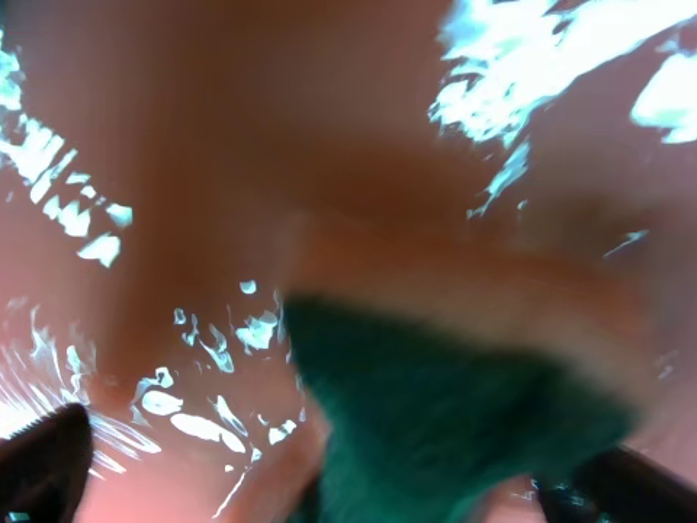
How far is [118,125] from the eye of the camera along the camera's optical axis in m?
0.069

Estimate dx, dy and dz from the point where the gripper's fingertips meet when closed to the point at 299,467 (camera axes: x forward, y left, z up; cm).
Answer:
(0.6, 0.3, -1.0)

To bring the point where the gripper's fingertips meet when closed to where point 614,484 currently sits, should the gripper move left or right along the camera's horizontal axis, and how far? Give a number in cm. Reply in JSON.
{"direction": "right", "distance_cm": 4.8}

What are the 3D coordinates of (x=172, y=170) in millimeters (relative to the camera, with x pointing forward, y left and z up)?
(72, 28, 14)

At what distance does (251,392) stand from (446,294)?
0.142 ft

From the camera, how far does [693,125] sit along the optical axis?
6.3cm

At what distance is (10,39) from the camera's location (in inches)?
2.52

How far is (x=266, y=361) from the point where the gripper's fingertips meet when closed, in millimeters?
18

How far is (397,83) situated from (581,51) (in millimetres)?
23

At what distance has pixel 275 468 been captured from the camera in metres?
0.102

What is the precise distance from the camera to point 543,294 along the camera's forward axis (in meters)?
0.076

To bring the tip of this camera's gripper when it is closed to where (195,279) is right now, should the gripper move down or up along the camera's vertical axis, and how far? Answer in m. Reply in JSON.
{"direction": "up", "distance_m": 0.031}

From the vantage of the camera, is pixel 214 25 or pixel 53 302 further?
pixel 53 302

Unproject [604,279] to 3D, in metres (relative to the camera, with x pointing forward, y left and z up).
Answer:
(0.075, -0.039, -0.003)

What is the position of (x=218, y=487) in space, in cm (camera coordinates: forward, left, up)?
(10.8, 3.0, -5.3)

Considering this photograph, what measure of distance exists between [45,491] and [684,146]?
110mm

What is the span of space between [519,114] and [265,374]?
0.062 m

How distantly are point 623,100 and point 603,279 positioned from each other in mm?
26

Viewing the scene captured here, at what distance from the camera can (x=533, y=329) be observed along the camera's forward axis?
78 millimetres

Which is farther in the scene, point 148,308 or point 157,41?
point 148,308

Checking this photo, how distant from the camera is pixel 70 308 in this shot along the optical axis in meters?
0.085

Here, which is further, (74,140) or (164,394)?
(164,394)

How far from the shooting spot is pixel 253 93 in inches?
2.60

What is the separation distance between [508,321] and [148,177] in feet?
0.203

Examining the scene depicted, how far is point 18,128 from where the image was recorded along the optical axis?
7.0cm
